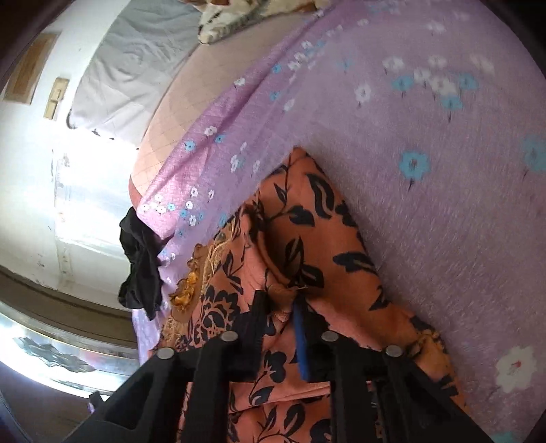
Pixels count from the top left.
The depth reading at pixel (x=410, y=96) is 11.1 centimeters.
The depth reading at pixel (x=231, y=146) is 35.2 centimeters.
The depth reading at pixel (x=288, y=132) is 22.5 centimeters.
